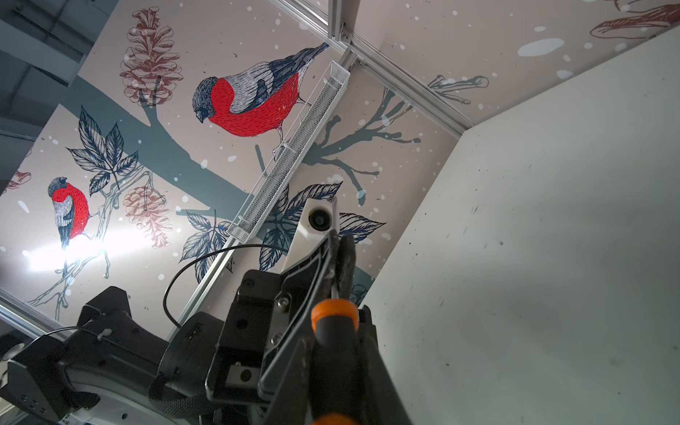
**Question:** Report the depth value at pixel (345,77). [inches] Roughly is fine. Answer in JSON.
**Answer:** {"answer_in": 23}

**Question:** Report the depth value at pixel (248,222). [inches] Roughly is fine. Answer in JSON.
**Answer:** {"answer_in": 25}

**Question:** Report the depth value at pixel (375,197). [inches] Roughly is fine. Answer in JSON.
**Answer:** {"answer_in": 27}

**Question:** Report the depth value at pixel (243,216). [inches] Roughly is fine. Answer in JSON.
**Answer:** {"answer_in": 25}

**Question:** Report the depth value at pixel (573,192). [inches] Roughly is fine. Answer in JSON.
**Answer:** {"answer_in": 10}

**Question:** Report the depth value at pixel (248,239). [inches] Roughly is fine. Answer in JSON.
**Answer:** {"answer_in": 23}

